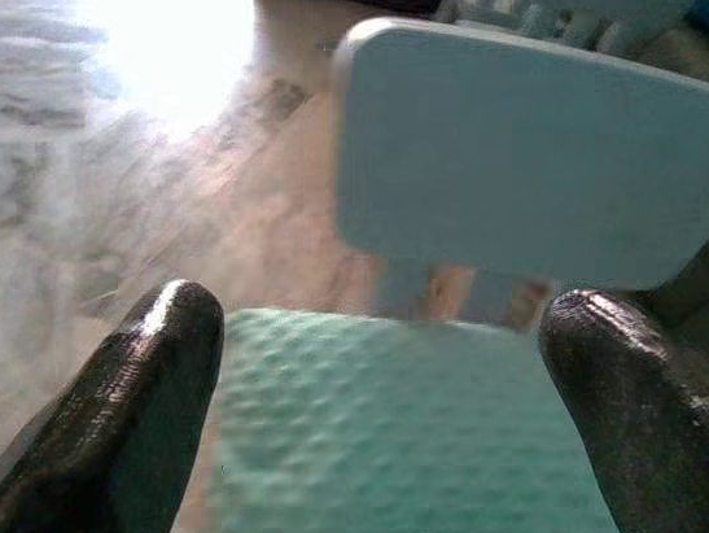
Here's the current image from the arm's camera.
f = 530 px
**Question:** How far apart are pixel (302, 210) and pixel (278, 431) in real space, point to point?
**Answer:** 81.9 centimeters

**Question:** Estimate the distance between the camera and pixel (454, 148).
**Answer:** 41.4 centimeters

**Question:** How far does pixel (471, 352) lie from the point of view of this shot?
**Answer:** 42.8 centimeters

**Question:** Distance of pixel (302, 210) from the lens?
**Answer:** 114.9 centimeters

**Question:** Which is more close to camera, pixel (363, 306) or pixel (7, 179)?
**Answer:** Pixel (363, 306)

**Question:** Distance of pixel (278, 431) from the lens?
**Answer:** 36.6 centimeters

